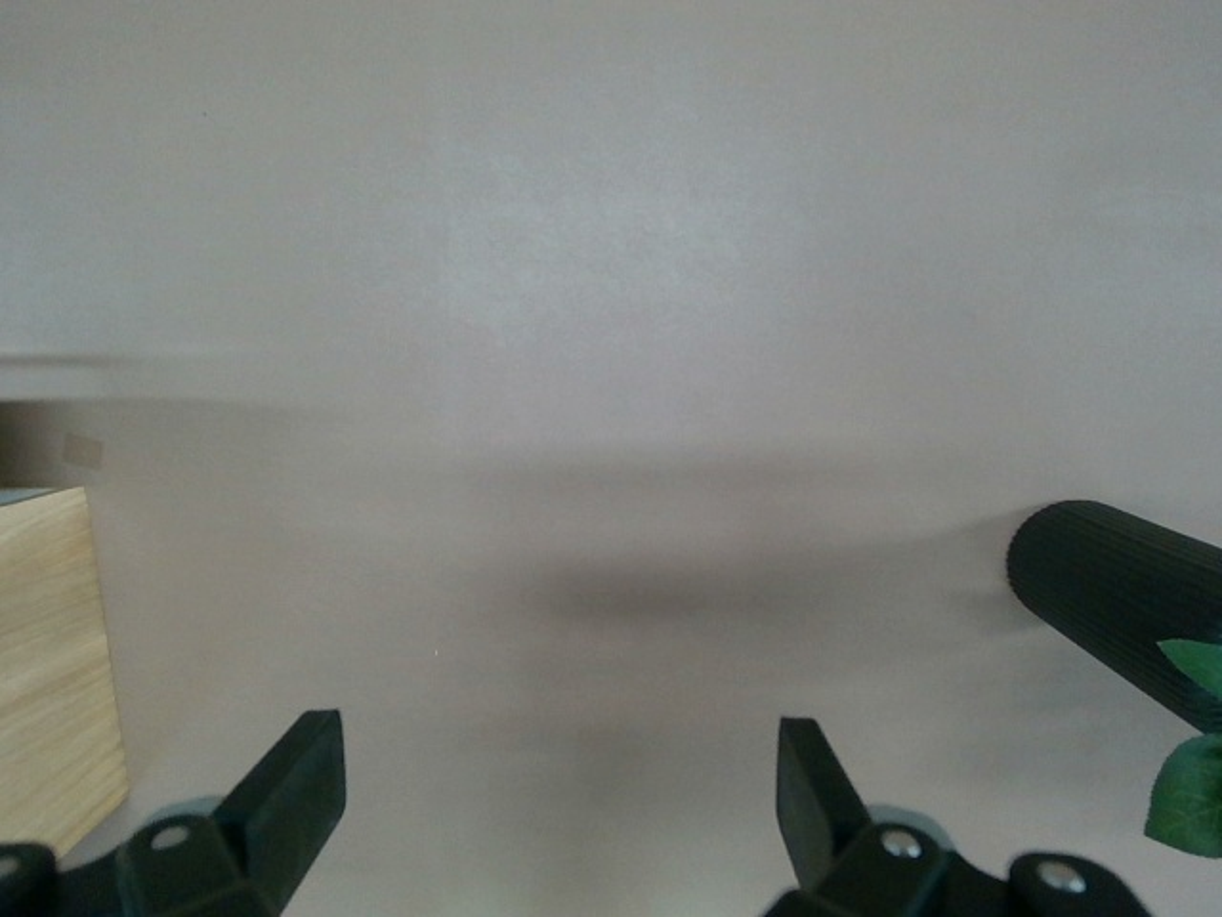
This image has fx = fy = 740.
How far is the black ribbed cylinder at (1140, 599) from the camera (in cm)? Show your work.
True span ≈ 8.9 cm
Endpoints: (1100, 658), (1185, 536)
Span in pixels = √((1185 − 1100)² + (658 − 536)²) = 149 px
Depth = focal length × true span ÷ span in pixels = 740 × 8.9 ÷ 149 = 44.2 cm
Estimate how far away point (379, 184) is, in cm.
51.1
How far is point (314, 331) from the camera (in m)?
0.529
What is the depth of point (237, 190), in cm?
51.3
